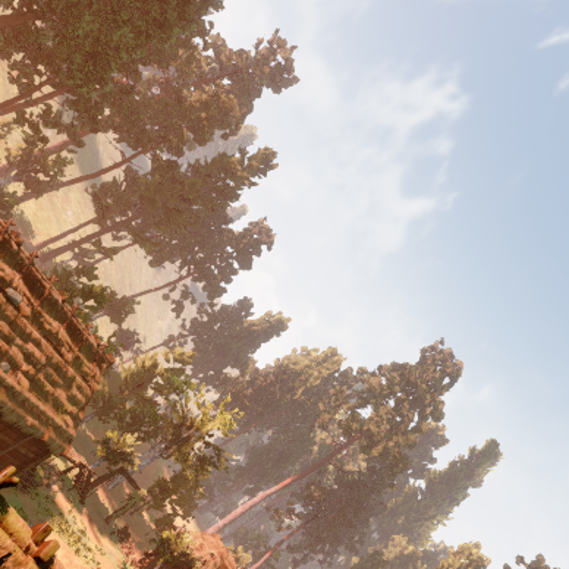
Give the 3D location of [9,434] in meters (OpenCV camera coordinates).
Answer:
(-13.70, 7.85, 25.01)

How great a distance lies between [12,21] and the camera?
138ft

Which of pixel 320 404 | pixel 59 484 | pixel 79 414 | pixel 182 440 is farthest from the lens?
pixel 320 404

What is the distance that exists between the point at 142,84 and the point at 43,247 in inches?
923

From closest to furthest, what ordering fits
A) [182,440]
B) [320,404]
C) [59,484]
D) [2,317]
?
[2,317] → [59,484] → [182,440] → [320,404]

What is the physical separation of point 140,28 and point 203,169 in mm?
23566

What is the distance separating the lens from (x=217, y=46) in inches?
2812

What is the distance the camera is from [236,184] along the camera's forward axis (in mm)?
70229

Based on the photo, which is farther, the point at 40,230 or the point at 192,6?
the point at 40,230

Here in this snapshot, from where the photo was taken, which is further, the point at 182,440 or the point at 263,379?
the point at 263,379

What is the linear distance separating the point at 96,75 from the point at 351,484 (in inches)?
2536

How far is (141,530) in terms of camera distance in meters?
48.6

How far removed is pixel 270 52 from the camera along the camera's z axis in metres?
71.1

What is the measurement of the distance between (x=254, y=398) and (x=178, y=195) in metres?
34.4

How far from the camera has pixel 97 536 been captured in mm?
34738

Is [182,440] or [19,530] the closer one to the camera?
[19,530]

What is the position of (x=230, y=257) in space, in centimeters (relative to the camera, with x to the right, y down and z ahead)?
(-762, -353, 7541)

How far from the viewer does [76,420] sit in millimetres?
28315

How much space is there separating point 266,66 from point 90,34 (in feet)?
99.6

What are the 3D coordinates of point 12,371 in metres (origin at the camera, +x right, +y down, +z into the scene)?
(-12.66, 4.39, 23.82)

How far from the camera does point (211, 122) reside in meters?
63.0

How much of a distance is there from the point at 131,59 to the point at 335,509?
65761mm

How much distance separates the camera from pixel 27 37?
44319 mm
